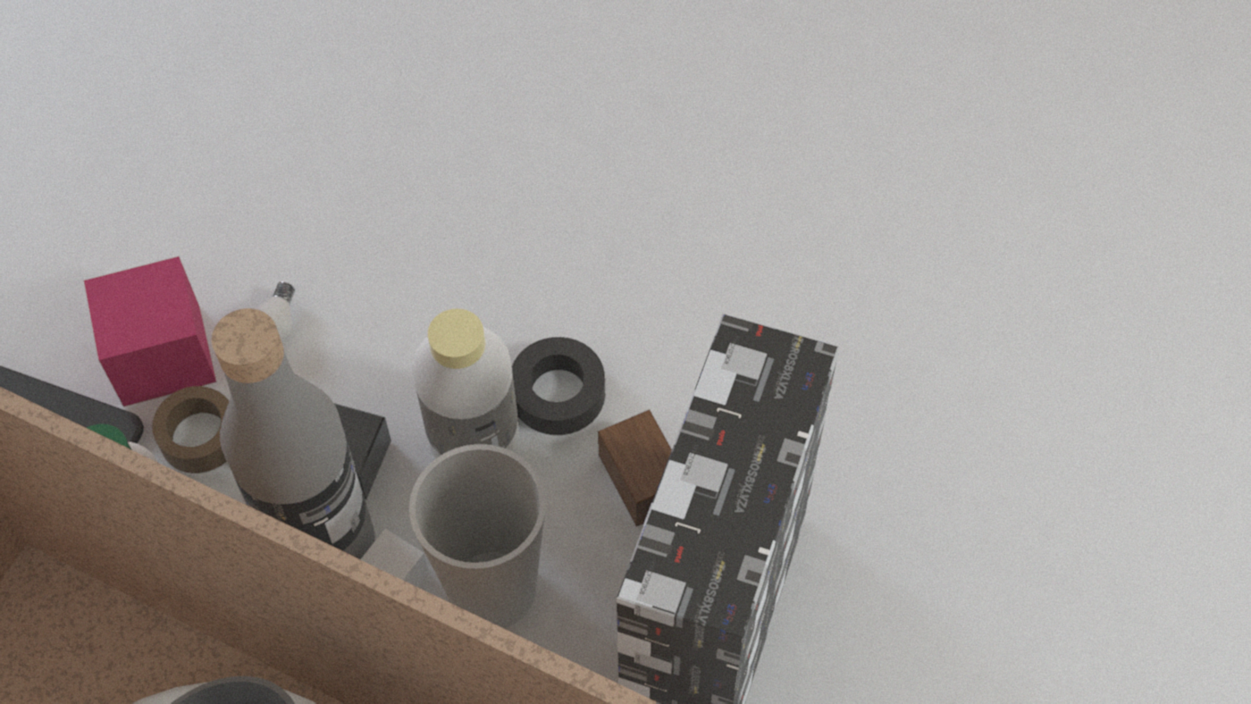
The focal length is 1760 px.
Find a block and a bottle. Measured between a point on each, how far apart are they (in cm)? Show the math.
Block: at (149, 331), depth ≈ 100.8 cm
Bottle: at (465, 385), depth ≈ 94.7 cm
Gap in the image plane ≈ 18.9 cm
Depth gap = 100.8 − 94.7 = 6.1 cm
Total distance = √(gap in the image plane² + depth gap²) = √(18.9² + 6.1²) = 19.9 cm
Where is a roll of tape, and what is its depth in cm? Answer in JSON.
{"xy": [178, 413], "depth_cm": 103.4}
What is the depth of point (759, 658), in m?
0.967
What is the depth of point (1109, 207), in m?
1.116
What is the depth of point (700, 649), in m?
0.793
